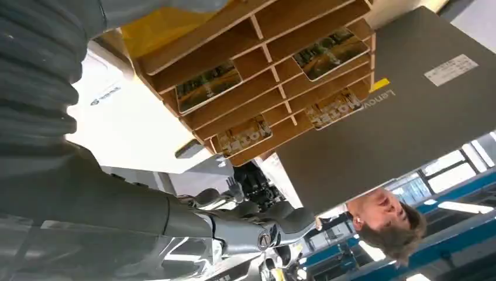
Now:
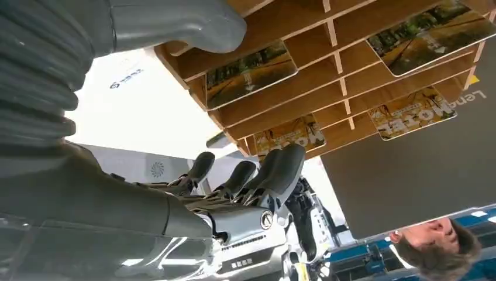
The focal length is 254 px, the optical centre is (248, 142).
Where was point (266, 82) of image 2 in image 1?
[221, 90]
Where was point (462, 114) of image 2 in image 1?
[381, 108]
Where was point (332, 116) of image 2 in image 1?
[277, 115]
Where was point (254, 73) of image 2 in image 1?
[212, 84]
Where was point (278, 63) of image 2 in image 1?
[229, 76]
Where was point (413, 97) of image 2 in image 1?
[335, 96]
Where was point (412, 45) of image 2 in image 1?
[320, 59]
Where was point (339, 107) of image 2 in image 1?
[282, 108]
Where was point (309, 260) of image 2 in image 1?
[284, 265]
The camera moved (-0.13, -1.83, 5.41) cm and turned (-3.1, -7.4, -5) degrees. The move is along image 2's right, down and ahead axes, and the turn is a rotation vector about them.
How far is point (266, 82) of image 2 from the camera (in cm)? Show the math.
Match in image 1: (221, 90)
Lens distortion: small
Without the rotation = (221, 90) rotated by (3.1, 7.4, 5) degrees = (259, 75)
Parallax in x = 259 - 266 = -7 px, too small to triangulate
Depth by eye ≈ 13.7 cm
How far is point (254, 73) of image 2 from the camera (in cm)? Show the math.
Match in image 1: (212, 84)
Lens distortion: small
Without the rotation = (212, 84) rotated by (3.1, 7.4, 5) degrees = (251, 68)
Parallax in y = 68 - 73 = -5 px, too small to triangulate
Depth by eye ≈ 14.8 cm
